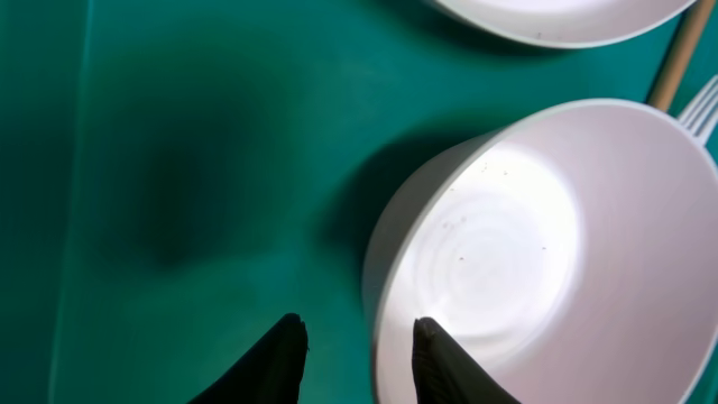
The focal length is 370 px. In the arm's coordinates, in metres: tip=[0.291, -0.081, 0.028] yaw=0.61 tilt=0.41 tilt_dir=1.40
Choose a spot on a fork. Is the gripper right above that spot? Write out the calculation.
Fork: pixel (699, 116)
Going straight down, the gripper lands at: (329, 284)
Offset right in the picture ≈ 0.160 m
Offset up in the picture ≈ 0.060 m
Picture right, in the arm's axes = (cos(yaw), sin(yaw)) = (cos(0.61), sin(0.61)) = (0.820, 0.573)
Picture up, in the arm's axes = (-sin(yaw), cos(yaw)) = (-0.573, 0.820)
Move = offset right * picture right + offset up * picture up = 0.160 * (0.820, 0.573) + 0.060 * (-0.573, 0.820) = (0.097, 0.141) m
New position = tip + move = (0.291, -0.081) + (0.097, 0.141) = (0.388, 0.060) m
Length of the move = sqrt(0.097^2 + 0.141^2) = 0.171 m
Lined up (within 0.02 m)? 0.171 >= 0.02, so no
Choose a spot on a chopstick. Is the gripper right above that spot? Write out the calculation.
Chopstick: pixel (691, 28)
Going straight down, the gripper lands at: (329, 284)
Offset right in the picture ≈ 0.149 m
Offset up in the picture ≈ 0.095 m
Picture right, in the arm's axes = (cos(yaw), sin(yaw)) = (cos(0.61), sin(0.61)) = (0.820, 0.573)
Picture up, in the arm's axes = (-sin(yaw), cos(yaw)) = (-0.573, 0.820)
Move = offset right * picture right + offset up * picture up = 0.149 * (0.820, 0.573) + 0.095 * (-0.573, 0.820) = (0.068, 0.163) m
New position = tip + move = (0.291, -0.081) + (0.068, 0.163) = (0.359, 0.082) m
Length of the move = sqrt(0.068^2 + 0.163^2) = 0.177 m
Lined up (within 0.02 m)? 0.177 >= 0.02, so no
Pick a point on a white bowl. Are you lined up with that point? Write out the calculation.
White bowl: pixel (544, 237)
Going straight down, the gripper lands at: (329, 284)
Offset right in the picture ≈ 0.088 m
Offset up in the picture ≈ 0.011 m
Picture right, in the arm's axes = (cos(yaw), sin(yaw)) = (cos(0.61), sin(0.61)) = (0.820, 0.573)
Picture up, in the arm's axes = (-sin(yaw), cos(yaw)) = (-0.573, 0.820)
Move = offset right * picture right + offset up * picture up = 0.088 * (0.820, 0.573) + 0.011 * (-0.573, 0.820) = (0.066, 0.059) m
New position = tip + move = (0.291, -0.081) + (0.066, 0.059) = (0.357, -0.022) m
Length of the move = sqrt(0.066^2 + 0.059^2) = 0.089 m
Lined up (within 0.02 m)? 0.089 >= 0.02, so no
